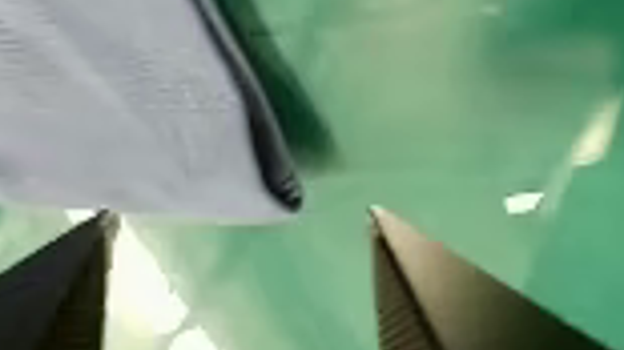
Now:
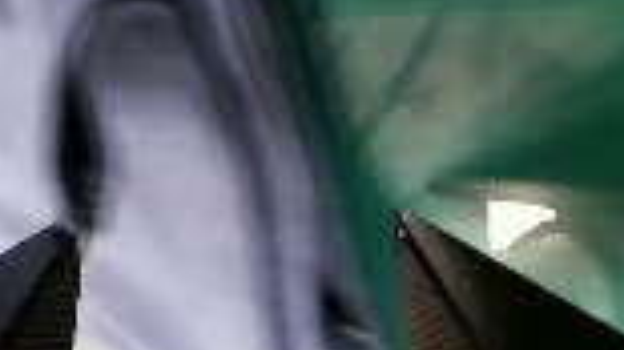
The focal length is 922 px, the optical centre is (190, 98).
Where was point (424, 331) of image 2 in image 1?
on the gripper
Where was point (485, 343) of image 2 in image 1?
on the gripper
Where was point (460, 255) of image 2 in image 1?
on the gripper
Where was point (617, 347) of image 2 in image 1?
on the gripper
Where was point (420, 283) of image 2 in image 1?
on the gripper
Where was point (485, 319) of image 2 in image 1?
on the gripper
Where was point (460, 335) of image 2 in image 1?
on the gripper
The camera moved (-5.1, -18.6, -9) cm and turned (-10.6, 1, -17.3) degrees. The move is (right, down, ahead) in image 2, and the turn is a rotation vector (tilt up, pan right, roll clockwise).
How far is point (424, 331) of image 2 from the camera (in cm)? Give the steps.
In image 1: it moves with the camera, so can't triangulate
Depth ≈ 15.3 cm
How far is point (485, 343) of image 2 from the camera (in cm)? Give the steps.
In image 1: it moves with the camera, so can't triangulate
Depth ≈ 12.4 cm
